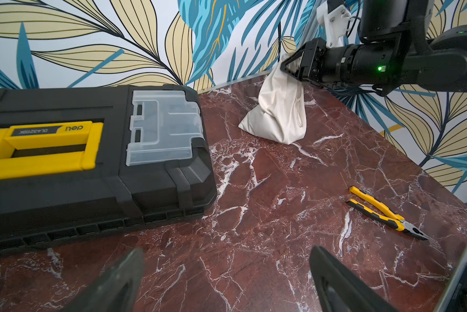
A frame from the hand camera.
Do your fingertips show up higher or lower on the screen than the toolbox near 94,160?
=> The fingertips are lower in the 2D image.
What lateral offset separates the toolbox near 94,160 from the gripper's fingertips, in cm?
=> 16.0cm to the left, approximately.
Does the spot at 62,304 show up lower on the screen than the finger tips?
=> Yes.
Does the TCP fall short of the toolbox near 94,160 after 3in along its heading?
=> Yes.
